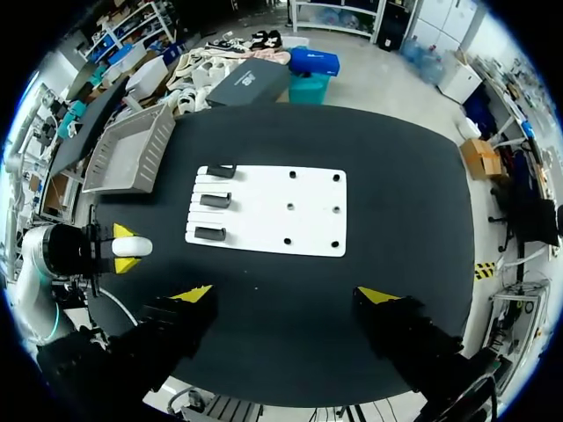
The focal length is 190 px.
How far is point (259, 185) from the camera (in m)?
0.336
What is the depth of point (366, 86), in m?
1.314
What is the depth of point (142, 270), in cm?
32.7
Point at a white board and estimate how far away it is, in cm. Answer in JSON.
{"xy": [278, 213], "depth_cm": 32.4}
